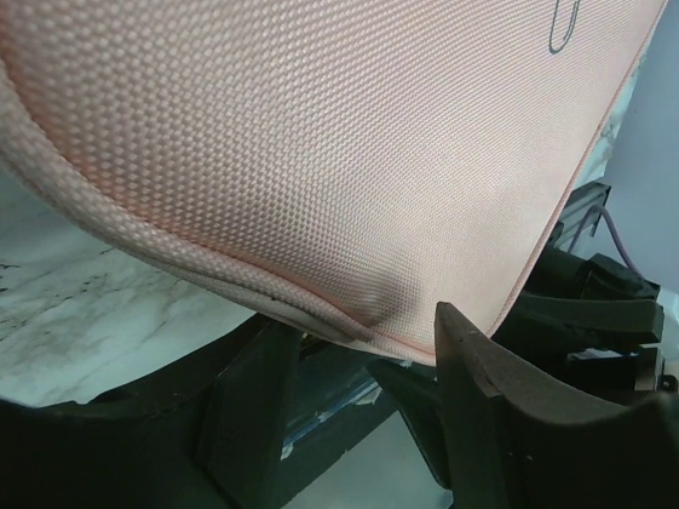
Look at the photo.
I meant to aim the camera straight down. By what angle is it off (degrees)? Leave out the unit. 54
